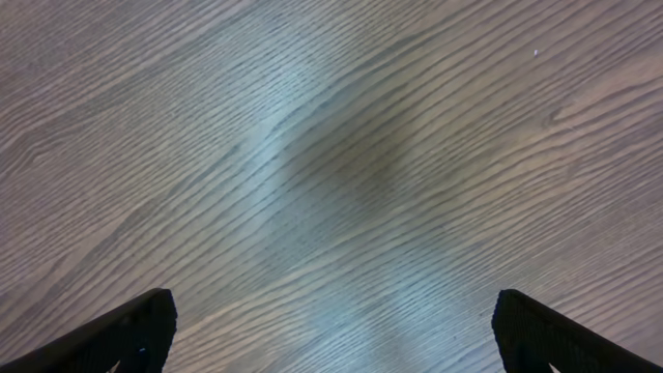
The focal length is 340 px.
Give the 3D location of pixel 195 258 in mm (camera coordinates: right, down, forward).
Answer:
(-122, 67, 306)

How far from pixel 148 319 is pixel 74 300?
1.020 ft

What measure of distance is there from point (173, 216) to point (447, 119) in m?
0.253

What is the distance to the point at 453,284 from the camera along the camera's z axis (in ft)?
1.036

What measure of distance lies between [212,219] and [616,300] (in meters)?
0.392

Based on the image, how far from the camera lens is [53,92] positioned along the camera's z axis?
10.84 inches

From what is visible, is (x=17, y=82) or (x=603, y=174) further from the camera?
(x=603, y=174)

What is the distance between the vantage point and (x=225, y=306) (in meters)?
0.317

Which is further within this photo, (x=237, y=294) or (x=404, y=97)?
(x=237, y=294)

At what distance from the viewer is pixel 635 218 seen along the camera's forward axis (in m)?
0.305

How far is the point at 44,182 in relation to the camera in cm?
29.0

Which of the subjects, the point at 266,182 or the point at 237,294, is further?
the point at 237,294

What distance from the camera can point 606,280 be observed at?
1.042 feet

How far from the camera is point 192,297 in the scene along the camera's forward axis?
1.031 ft

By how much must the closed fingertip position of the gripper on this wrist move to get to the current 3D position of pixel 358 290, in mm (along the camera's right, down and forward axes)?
(29, 64, 221)

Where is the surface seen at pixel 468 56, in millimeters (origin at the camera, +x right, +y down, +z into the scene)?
(115, -106, 275)

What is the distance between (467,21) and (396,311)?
262 millimetres

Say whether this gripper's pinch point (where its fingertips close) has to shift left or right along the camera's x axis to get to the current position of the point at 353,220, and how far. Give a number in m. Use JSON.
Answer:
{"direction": "right", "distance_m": 0.023}

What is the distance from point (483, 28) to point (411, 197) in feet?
0.491

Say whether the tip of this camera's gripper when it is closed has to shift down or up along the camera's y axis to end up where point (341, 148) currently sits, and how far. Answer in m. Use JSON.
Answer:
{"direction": "up", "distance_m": 0.066}

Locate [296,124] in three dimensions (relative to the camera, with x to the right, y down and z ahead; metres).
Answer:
(-0.027, -0.051, 0.283)

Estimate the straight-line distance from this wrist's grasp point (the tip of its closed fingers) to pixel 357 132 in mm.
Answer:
208

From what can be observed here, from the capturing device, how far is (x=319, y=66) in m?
0.274

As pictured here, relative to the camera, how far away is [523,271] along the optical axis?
0.314 m

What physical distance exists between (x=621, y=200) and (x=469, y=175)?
0.469 feet
